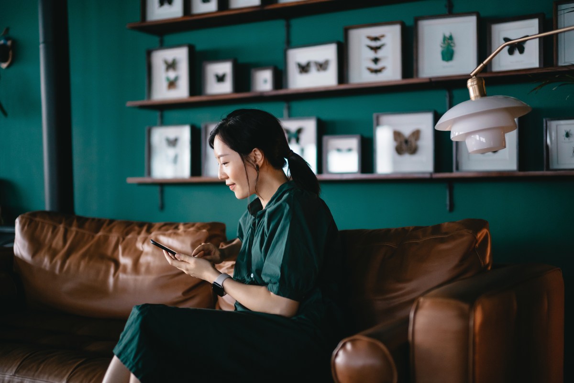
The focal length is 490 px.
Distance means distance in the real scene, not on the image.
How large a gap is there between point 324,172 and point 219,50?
103cm

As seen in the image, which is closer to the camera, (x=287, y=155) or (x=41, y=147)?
(x=287, y=155)

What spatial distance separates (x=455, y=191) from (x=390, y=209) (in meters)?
0.34

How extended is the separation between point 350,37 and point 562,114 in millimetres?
1099

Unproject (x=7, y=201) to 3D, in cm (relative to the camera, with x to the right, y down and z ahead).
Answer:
(-204, 7, 357)

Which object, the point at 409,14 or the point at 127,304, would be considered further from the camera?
the point at 409,14

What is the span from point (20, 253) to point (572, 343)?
8.65 feet

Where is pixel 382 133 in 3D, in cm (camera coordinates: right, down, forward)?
(50, -30, 256)

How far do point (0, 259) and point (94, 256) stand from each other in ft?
1.67

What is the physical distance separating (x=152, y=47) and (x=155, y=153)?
714 mm

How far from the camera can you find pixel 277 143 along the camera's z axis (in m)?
1.65

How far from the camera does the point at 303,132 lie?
8.99ft

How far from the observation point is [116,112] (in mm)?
3316

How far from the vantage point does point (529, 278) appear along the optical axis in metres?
1.45

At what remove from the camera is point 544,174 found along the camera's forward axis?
7.18ft

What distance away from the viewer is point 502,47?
1.36 m

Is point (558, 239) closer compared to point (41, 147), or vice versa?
point (558, 239)

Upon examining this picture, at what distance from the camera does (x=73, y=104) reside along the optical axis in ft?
11.3

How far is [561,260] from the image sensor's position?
230 cm

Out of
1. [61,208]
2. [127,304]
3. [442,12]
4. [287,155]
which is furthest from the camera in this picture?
[61,208]

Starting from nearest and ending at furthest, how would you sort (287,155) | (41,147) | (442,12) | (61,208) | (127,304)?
(287,155) < (127,304) < (442,12) < (61,208) < (41,147)

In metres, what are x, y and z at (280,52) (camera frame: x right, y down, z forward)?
(-0.04, -0.81, 2.85)

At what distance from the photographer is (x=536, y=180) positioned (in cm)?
234
